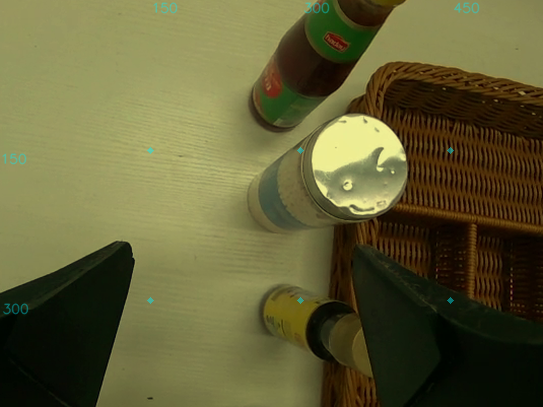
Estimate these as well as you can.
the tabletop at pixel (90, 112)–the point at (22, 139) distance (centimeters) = 6
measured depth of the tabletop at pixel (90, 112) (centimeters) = 32
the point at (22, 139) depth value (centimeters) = 30
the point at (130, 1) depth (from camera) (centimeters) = 34
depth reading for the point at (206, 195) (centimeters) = 34
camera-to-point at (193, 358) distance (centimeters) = 32
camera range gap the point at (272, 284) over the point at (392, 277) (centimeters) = 24
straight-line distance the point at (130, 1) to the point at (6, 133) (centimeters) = 15
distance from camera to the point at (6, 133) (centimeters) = 30
